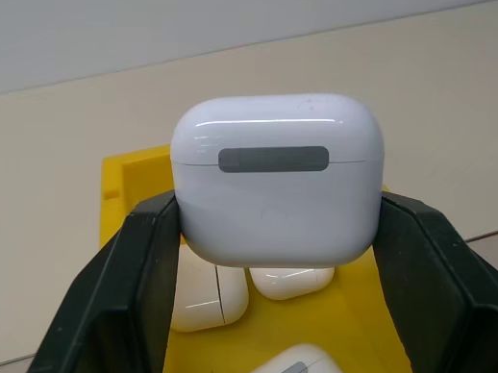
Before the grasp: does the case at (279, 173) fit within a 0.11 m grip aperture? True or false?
true

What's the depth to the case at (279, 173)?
85 mm

